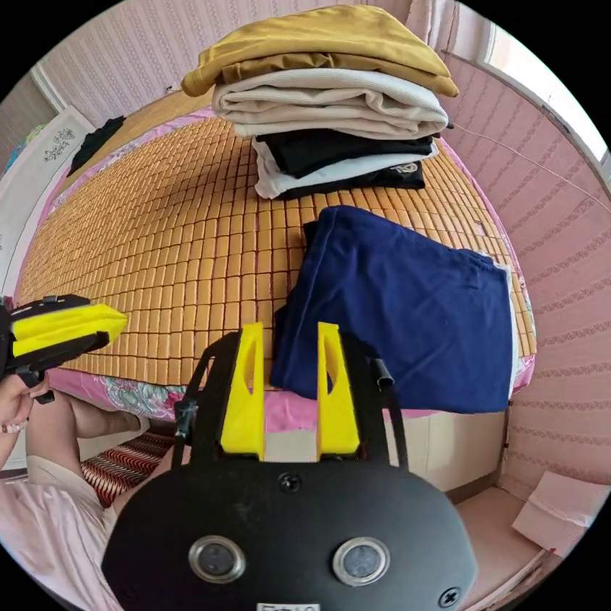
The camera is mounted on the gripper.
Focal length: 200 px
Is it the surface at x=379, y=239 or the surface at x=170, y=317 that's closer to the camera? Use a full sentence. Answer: Comparing the surface at x=379, y=239 and the surface at x=170, y=317, the smaller distance from the camera belongs to the surface at x=379, y=239.
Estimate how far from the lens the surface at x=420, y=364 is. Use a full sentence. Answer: The surface at x=420, y=364 is at a depth of 221 mm.
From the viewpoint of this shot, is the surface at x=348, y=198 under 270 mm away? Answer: no
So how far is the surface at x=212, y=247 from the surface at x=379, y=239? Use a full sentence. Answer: The direct distance between the surface at x=212, y=247 and the surface at x=379, y=239 works out to 285 mm.
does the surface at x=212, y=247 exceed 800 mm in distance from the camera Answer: no
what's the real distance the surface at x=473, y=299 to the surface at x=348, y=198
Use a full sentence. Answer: The direct distance between the surface at x=473, y=299 and the surface at x=348, y=198 works out to 290 mm.
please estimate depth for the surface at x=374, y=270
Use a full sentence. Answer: Looking through the camera, the surface at x=374, y=270 is about 244 mm away.
